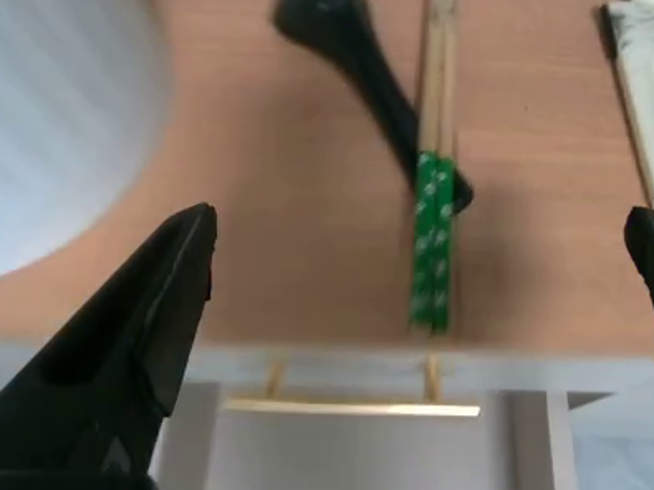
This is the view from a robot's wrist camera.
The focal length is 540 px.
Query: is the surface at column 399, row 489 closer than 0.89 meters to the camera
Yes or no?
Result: Yes
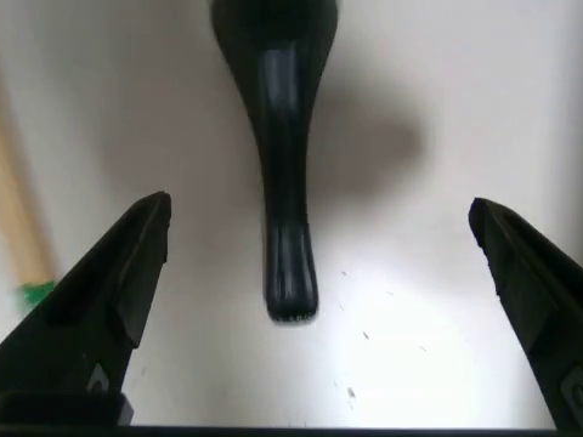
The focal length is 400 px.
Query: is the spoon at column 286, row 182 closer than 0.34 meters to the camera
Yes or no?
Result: Yes
